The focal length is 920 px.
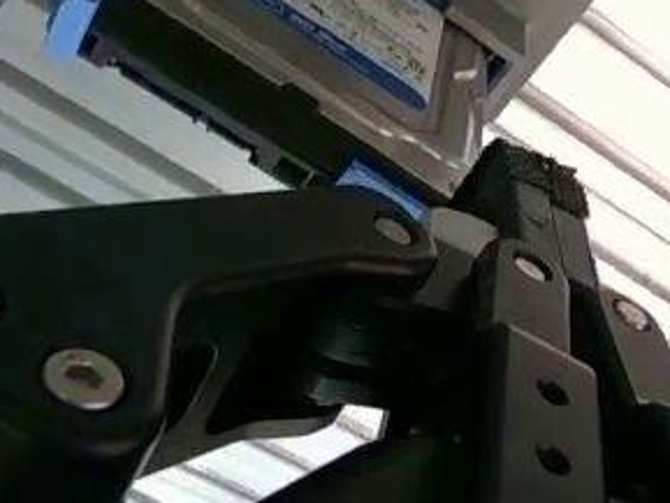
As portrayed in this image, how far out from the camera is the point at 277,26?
0.772 feet

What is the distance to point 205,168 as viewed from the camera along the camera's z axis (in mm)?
414

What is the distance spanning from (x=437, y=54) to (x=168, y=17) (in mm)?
102

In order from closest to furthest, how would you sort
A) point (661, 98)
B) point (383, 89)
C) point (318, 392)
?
point (318, 392)
point (383, 89)
point (661, 98)

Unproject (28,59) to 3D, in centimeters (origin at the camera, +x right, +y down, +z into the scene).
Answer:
(-12.5, -8.0, 40.0)

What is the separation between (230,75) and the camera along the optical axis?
0.712 feet

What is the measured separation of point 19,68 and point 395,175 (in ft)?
0.779

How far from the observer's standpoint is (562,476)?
0.263 ft

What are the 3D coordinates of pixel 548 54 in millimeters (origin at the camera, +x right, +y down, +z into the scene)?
(83, -77, 353)

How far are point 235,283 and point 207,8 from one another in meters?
0.141

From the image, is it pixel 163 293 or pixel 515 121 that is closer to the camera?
pixel 163 293

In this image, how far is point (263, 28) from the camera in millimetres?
230

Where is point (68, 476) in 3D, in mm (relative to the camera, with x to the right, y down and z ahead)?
(-20, 17, 71)

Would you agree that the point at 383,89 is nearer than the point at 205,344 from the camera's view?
No

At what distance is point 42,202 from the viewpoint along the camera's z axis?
440mm

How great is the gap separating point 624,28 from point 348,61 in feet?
0.507

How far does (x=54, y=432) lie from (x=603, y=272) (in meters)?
0.368

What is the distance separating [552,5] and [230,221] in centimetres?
27.1

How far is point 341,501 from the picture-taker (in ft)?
0.259

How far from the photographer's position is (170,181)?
422mm

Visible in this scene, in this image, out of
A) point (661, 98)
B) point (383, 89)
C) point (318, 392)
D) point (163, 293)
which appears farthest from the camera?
point (661, 98)

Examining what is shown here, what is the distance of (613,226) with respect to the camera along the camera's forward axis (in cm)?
39.6

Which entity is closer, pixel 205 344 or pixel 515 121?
pixel 205 344
